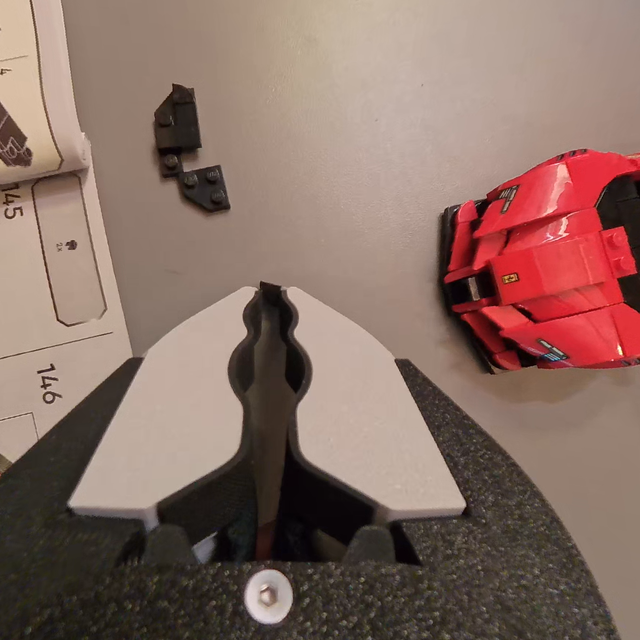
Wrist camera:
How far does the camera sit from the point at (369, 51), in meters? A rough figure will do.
I'd estimate 0.16 meters.
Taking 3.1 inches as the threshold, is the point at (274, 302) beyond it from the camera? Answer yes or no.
yes
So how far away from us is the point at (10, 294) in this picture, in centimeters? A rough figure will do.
Somewhere near 13 centimeters.
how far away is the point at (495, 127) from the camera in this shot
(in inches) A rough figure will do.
Roughly 7 inches.
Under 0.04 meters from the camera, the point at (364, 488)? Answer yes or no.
no
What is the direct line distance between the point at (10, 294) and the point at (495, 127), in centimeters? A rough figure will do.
Roughly 19 centimeters in a straight line.
